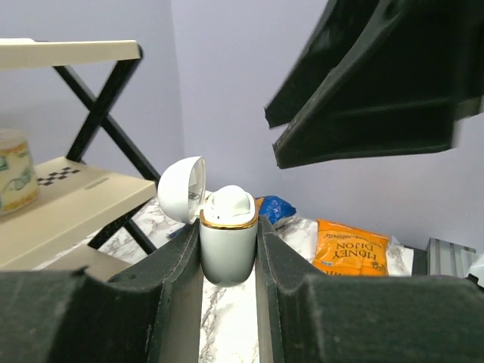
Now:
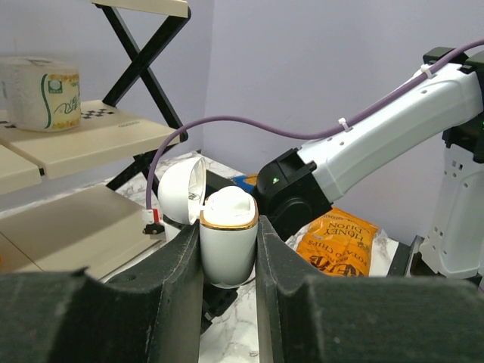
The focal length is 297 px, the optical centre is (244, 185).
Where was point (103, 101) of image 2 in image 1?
[67, 157]
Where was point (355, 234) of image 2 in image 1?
[367, 252]
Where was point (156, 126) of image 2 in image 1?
[128, 180]
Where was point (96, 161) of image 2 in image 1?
[59, 246]
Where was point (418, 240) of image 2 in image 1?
[433, 242]
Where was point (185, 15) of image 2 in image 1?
[136, 56]
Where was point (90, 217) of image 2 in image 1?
hidden
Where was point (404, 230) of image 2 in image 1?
[415, 234]
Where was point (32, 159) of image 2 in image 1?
out of view
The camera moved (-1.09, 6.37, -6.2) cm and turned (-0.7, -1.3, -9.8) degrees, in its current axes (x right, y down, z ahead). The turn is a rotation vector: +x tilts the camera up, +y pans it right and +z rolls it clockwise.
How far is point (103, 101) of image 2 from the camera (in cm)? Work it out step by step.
Same point in image 1: (67, 157)
Lens distortion: small
Corrected for the turn = (67, 157) rotated by (0.7, 1.3, 9.8) degrees = (83, 125)
Shift in y = 125 − 101 = 24 px
Pixels from centre = 125 − 185 = -60 px
Depth = (focal length × move down − pixels from centre × move ahead) ÷ shift = (297 × 6.37 − (-60) × (-6.2)) ÷ 24 = (1891.89 − 372) ÷ 24 = 1519.89 ÷ 24 = 63.3 cm
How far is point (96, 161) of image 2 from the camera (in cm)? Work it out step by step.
Same point in image 1: (59, 246)
Lens distortion: small
Corrected for the turn = (59, 246) rotated by (0.7, 1.3, 9.8) degrees = (61, 210)
Shift in y = 210 − 161 = 49 px
Pixels from centre = 210 − 185 = 25 px
Depth = (focal length × move down − pixels from centre × move ahead) ÷ shift = (297 × 6.37 − 25 × (-6.2)) ÷ 49 = (1891.89 − (-155)) ÷ 49 = 2046.89 ÷ 49 = 41.8 cm
